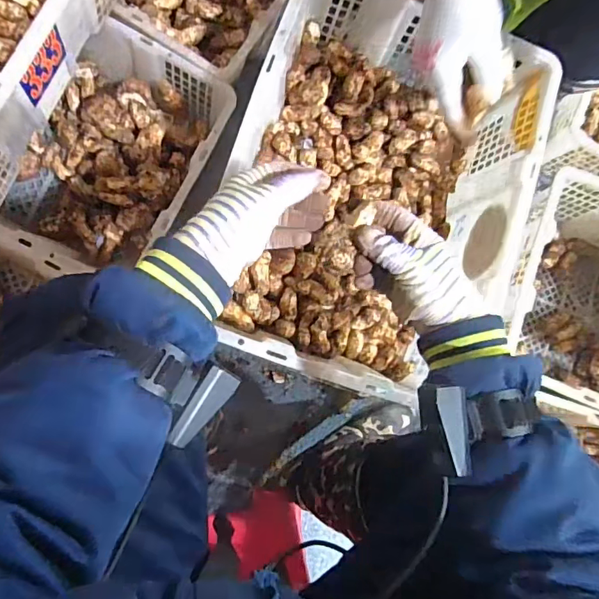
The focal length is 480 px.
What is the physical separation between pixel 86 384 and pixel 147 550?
197mm

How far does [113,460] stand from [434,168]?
0.611 m

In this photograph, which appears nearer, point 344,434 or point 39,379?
point 39,379

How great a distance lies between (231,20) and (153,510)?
786 millimetres

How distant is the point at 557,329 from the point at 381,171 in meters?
0.480

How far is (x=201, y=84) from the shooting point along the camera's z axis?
757 millimetres

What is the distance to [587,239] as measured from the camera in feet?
3.239

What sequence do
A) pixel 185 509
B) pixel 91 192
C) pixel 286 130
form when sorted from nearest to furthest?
1. pixel 185 509
2. pixel 286 130
3. pixel 91 192

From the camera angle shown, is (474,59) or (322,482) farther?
(322,482)

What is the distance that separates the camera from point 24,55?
20.36 inches

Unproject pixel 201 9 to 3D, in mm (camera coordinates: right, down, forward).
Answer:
(-165, -487, 811)

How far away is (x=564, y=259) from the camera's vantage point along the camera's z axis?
0.950m

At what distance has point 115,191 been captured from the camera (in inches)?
29.47

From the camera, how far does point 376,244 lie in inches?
16.57

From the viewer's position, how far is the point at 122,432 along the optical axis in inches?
11.47

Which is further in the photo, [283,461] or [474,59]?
[283,461]

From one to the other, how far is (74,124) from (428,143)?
569 mm

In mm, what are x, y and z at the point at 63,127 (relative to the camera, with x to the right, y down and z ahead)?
(-392, -285, 787)

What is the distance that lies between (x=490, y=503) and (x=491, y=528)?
0.056 feet

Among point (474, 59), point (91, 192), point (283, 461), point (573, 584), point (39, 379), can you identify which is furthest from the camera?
point (283, 461)

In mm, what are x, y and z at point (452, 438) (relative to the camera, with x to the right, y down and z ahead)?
(115, 105, 368)

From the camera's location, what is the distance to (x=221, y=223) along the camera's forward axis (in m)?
0.350

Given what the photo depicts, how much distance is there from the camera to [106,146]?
801mm
